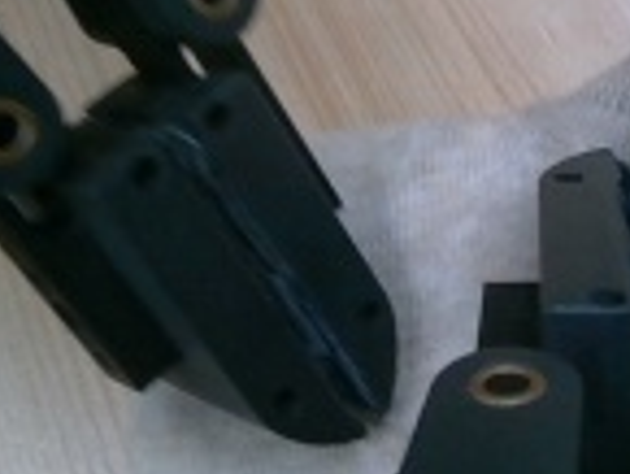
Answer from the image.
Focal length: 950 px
From the lens, the spot at pixel <588, 15> is about 0.15 metres away.
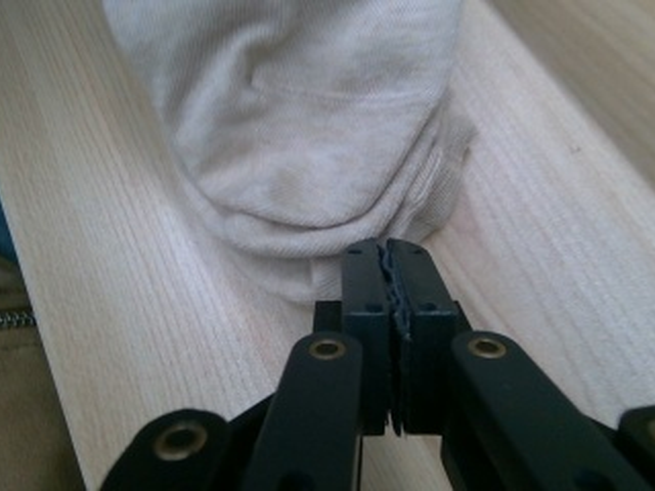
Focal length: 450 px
From the lens, the spot at pixel <582, 164> is about 0.12 metres away.
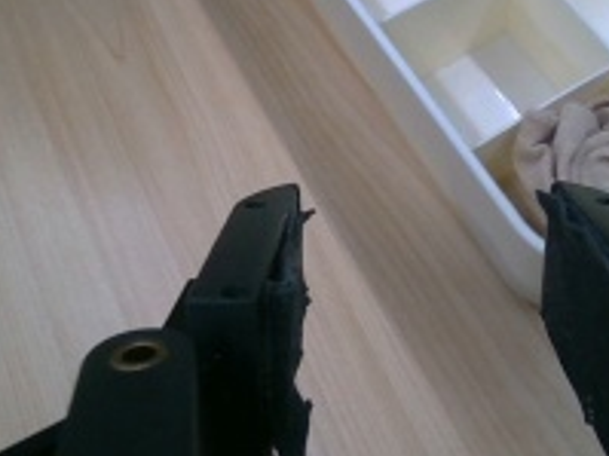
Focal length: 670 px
From the lens, the spot at pixel <252, 417> is about 0.08 metres away.
